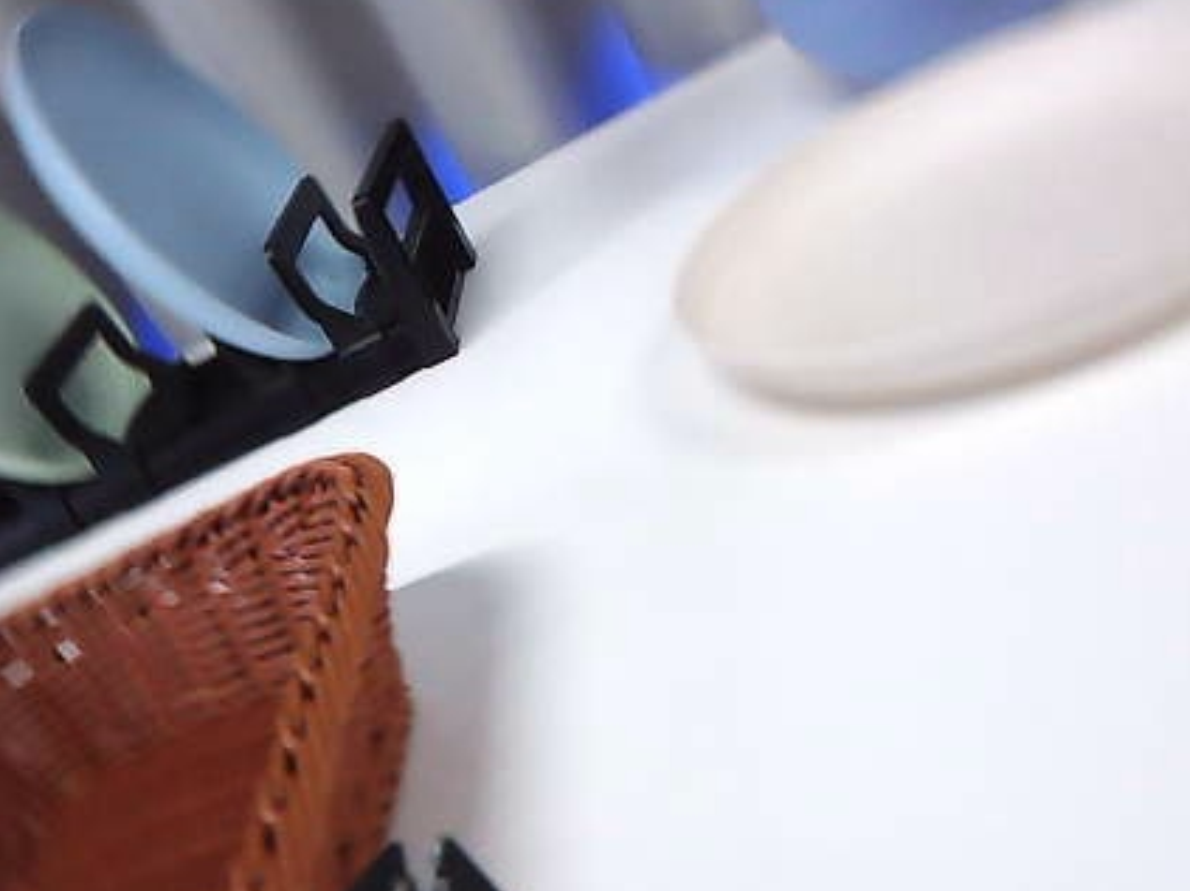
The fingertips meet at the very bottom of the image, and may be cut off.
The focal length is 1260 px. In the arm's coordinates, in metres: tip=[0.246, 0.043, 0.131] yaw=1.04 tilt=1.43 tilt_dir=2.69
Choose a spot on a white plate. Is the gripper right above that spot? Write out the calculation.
White plate: pixel (1016, 200)
Going straight down, the gripper lands: below the image
Gap right in the image ≈ 0.165 m
Gap up in the image ≈ 0.317 m
Image right, in the arm's axes = (cos(yaw), sin(yaw)) = (cos(1.04), sin(1.04)) = (0.506, 0.862)
Image up, in the arm's axes = (-sin(yaw), cos(yaw)) = (-0.862, 0.506)
Move = gap right * image right + gap up * image up = 0.165 * (0.506, 0.862) + 0.317 * (-0.862, 0.506) = (-0.190, 0.303) m
Goal = tip + move = (0.246, 0.043) + (-0.190, 0.303) = (0.056, 0.346) m
Distance to move = sqrt((-0.190)^2 + 0.303^2) = 0.358 m
Lined up (within 0.02 m)? 0.358 >= 0.02, so no
